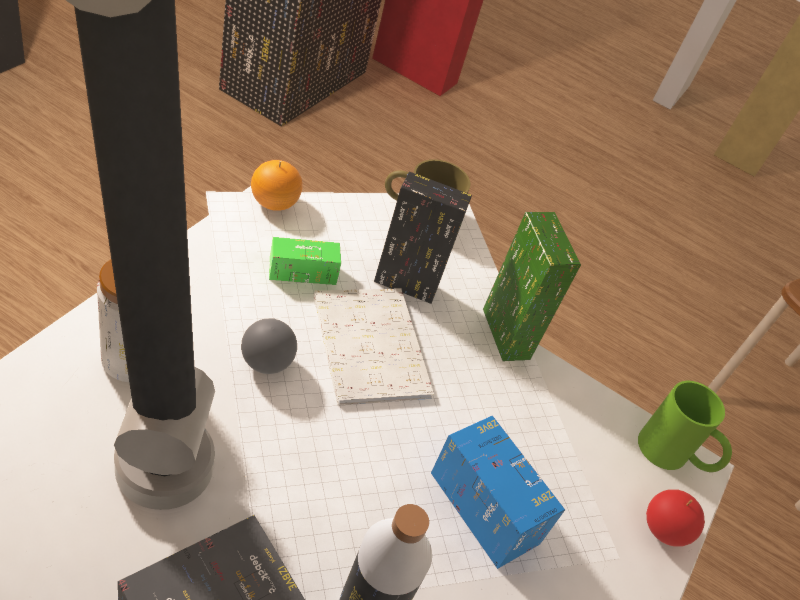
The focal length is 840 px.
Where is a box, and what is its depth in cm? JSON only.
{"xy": [421, 236], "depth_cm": 108.2}
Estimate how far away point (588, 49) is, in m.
3.72
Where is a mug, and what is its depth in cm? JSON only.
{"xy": [682, 434], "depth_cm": 100.4}
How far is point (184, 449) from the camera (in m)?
0.80
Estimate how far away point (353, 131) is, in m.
2.93
